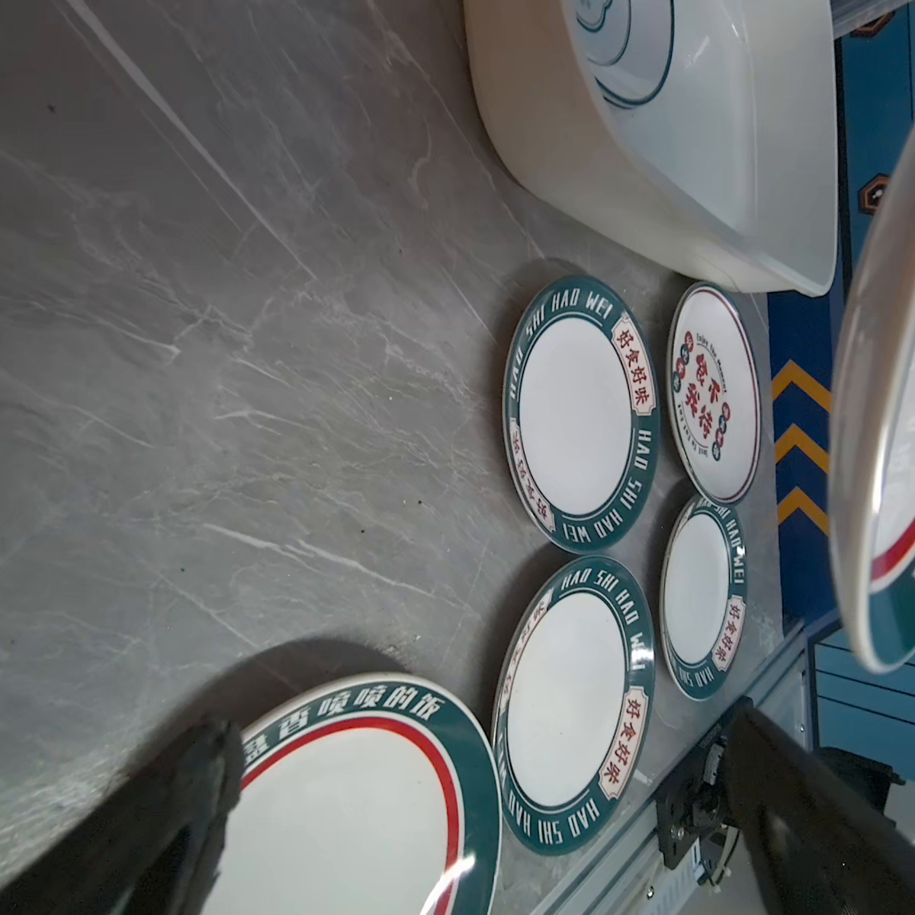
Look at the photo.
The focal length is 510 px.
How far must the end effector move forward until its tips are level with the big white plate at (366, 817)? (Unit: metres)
around 0.089 m
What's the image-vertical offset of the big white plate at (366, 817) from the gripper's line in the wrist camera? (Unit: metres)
down 0.176 m
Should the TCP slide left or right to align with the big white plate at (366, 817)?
left
